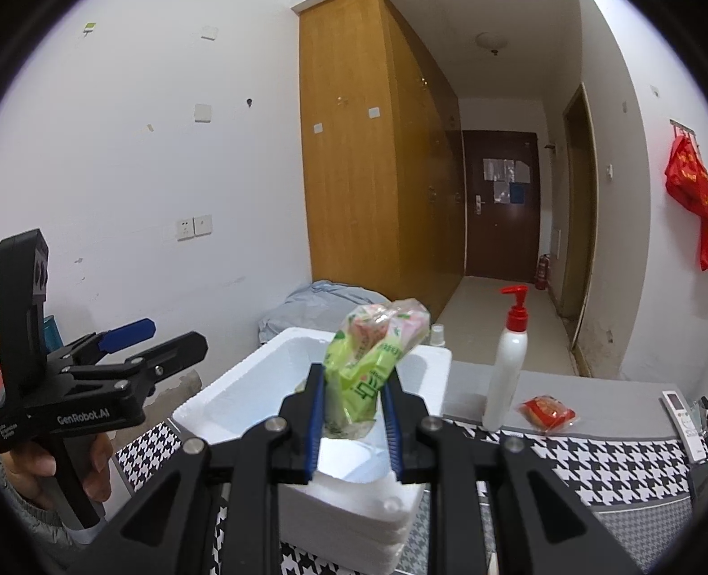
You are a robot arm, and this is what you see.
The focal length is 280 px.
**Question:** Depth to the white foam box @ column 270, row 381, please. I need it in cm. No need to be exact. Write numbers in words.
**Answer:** Twenty-five centimetres.

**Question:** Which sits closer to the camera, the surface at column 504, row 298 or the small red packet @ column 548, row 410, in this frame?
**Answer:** The small red packet @ column 548, row 410.

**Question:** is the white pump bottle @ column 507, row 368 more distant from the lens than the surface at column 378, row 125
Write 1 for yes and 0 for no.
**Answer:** 0

